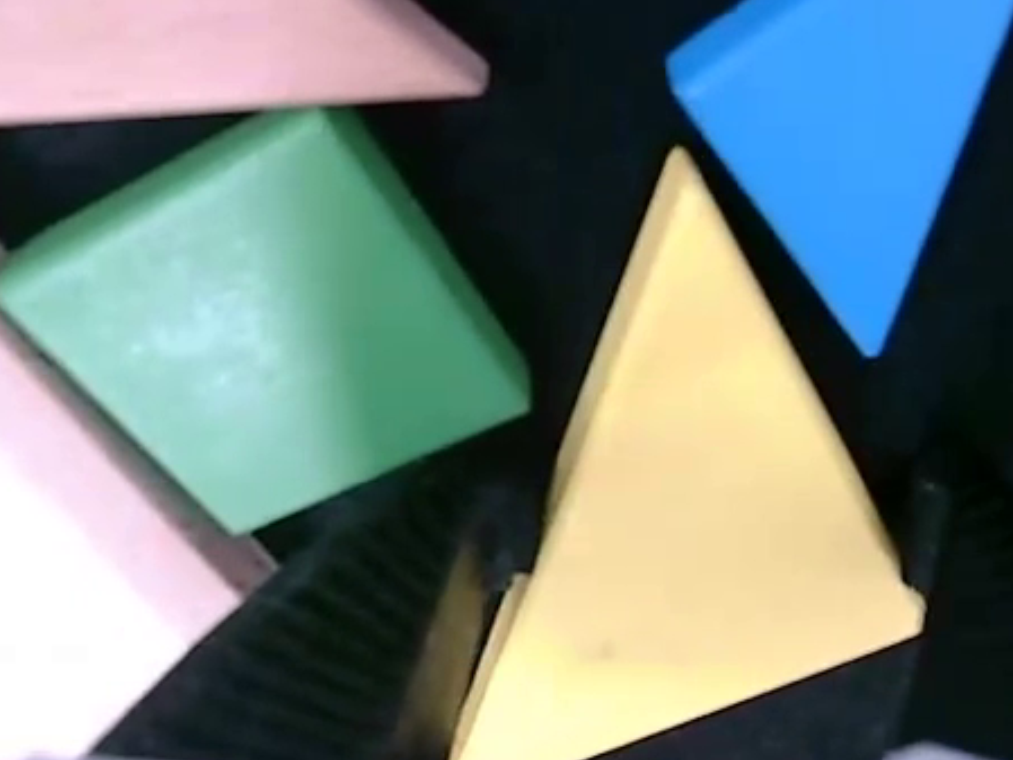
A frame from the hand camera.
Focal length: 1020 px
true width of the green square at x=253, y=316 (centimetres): 3
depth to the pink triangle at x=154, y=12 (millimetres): 73
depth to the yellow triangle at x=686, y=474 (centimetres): 11
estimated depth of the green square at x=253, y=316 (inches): 3
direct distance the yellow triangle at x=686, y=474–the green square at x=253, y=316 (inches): 2
